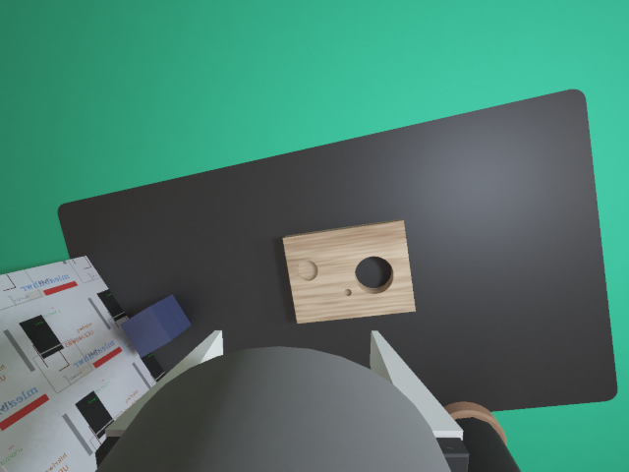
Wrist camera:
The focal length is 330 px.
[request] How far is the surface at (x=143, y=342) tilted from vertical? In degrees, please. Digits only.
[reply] 90
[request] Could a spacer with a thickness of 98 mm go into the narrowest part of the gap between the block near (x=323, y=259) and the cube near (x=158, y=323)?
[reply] yes
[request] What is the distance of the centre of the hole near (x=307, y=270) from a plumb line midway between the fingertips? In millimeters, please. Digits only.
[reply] 42
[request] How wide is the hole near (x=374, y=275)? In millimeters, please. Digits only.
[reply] 47
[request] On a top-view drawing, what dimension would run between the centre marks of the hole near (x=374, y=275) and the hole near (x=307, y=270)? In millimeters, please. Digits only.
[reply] 81
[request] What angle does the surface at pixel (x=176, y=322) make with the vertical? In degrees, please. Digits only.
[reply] 0
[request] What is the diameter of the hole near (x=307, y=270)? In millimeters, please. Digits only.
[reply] 26
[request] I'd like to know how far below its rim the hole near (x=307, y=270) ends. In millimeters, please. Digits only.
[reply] 8
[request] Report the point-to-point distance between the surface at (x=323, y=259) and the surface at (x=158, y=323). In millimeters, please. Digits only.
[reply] 224
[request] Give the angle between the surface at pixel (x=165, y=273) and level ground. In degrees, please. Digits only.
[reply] 0
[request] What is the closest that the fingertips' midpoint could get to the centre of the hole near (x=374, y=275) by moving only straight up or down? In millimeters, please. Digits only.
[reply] 55
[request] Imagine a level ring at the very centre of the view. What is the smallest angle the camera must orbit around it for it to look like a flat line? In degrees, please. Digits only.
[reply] 80
